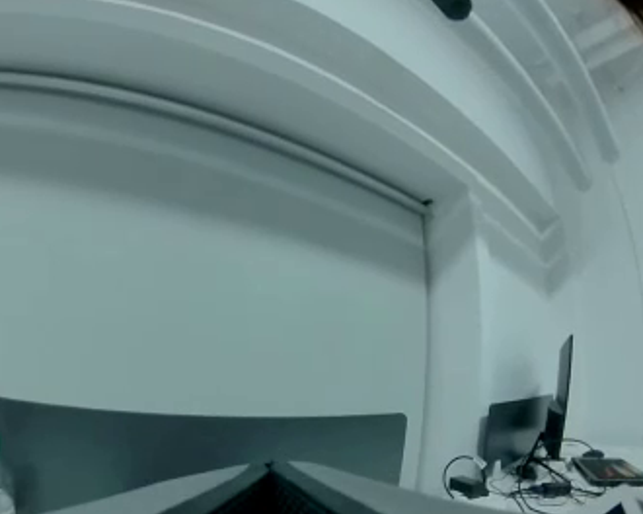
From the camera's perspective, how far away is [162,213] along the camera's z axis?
0.688m

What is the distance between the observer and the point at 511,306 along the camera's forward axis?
1247 millimetres

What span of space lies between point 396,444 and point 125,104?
1.123 meters

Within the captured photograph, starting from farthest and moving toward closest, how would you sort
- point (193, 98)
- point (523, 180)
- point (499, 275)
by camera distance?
point (523, 180) → point (499, 275) → point (193, 98)

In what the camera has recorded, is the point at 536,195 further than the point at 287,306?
Yes

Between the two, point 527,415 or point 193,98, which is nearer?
point 193,98

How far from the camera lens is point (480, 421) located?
2.792 ft

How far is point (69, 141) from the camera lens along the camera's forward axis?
1.970 ft

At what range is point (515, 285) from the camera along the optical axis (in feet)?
4.338

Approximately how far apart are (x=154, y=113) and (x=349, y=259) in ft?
2.440

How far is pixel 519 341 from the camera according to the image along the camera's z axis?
4.051 feet

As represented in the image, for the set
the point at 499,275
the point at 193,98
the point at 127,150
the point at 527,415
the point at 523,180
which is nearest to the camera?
the point at 127,150

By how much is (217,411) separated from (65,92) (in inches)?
38.46

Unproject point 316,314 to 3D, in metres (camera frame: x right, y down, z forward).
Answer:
(-0.012, 0.167, 0.851)

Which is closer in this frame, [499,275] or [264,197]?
[264,197]

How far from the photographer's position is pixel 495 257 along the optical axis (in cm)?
124.3

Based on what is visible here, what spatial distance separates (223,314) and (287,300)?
19.0 cm

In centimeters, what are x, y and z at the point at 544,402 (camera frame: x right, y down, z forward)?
(106.3, 60.9, 111.4)

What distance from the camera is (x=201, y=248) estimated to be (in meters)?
0.718

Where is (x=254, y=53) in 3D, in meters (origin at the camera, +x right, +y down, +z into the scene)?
(-0.162, -0.559, 0.737)

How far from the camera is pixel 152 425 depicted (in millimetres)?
314

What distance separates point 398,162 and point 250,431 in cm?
100.7

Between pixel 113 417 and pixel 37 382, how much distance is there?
0.353 meters
